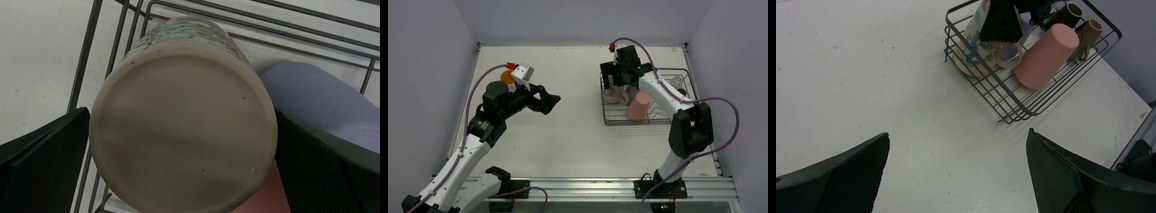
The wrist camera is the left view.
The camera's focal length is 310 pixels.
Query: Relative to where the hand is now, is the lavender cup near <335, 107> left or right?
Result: right
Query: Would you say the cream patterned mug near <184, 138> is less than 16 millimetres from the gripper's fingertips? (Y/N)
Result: N
